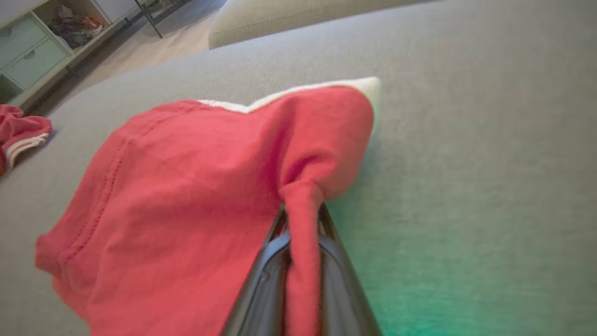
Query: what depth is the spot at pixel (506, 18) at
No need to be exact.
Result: 7 in
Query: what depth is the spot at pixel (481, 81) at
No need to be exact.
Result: 6 in
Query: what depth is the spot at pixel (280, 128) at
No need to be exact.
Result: 4 in
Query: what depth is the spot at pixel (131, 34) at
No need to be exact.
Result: 82 in
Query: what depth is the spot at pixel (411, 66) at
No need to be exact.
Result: 7 in
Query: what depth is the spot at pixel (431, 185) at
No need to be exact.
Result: 4 in
